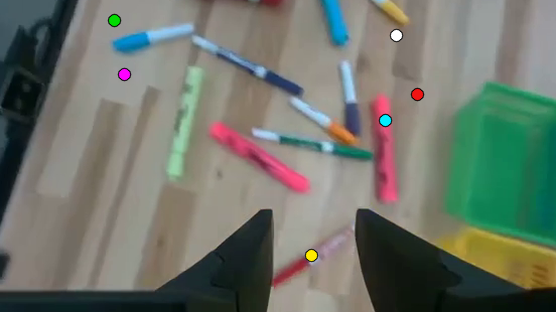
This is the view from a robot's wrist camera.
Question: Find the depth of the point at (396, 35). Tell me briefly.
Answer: Maybe 39.9 cm.

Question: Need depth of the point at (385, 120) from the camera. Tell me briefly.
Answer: Roughly 36.6 cm.

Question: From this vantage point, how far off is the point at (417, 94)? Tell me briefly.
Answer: Looks like 39.2 cm.

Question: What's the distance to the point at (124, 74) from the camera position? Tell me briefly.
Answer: Close to 36.0 cm.

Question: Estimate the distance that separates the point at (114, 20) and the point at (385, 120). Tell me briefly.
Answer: Approximately 32.2 cm.

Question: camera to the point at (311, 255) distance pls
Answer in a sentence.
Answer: The point at (311, 255) sits about 34.6 cm away.

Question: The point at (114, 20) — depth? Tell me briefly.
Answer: Somewhere near 36.7 cm.

